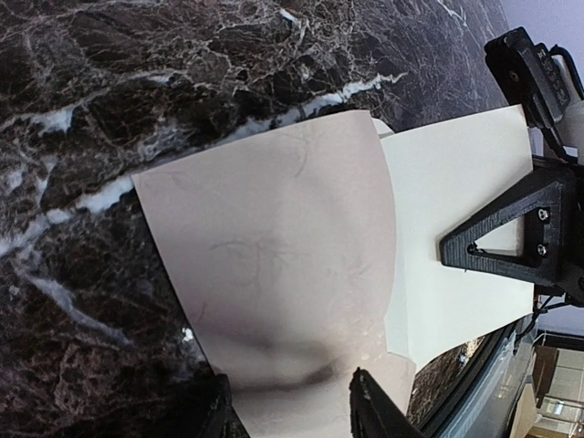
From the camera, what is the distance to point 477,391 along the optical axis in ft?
0.856

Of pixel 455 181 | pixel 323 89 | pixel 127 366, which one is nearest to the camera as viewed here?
pixel 127 366

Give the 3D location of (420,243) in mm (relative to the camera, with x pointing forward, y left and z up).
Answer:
(151, -70, -12)

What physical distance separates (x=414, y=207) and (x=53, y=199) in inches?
5.83

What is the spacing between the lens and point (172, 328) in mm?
85

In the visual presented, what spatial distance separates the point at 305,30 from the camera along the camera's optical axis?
0.114m

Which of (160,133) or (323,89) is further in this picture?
(323,89)

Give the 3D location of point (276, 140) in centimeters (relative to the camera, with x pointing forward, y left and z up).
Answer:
(10.1, 0.3, 2.6)

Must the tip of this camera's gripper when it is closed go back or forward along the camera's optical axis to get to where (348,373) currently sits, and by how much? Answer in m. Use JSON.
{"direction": "forward", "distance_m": 0.018}

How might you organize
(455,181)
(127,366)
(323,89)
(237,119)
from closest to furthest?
(127,366) < (237,119) < (323,89) < (455,181)

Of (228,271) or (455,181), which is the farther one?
(455,181)

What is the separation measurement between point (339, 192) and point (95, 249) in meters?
0.082

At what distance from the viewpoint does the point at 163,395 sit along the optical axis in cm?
8.2

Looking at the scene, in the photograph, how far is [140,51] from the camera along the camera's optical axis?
0.252 ft

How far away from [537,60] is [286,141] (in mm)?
137

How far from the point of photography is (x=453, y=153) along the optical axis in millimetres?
139

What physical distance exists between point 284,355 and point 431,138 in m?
0.118

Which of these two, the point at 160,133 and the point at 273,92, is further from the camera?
the point at 273,92

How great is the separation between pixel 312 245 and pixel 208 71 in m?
0.066

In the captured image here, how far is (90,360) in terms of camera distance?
70mm

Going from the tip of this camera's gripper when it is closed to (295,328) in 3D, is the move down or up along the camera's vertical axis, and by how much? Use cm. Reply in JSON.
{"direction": "up", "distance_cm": 1.8}

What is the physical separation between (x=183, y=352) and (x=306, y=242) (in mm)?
53

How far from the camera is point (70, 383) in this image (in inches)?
2.57

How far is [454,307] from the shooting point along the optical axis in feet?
0.534

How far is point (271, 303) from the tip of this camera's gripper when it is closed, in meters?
0.029

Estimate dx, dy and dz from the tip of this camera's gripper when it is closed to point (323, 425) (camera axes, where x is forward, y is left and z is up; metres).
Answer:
(0.013, -0.013, -0.027)

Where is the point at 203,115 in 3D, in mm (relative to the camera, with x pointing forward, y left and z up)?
(90, 25, 32)
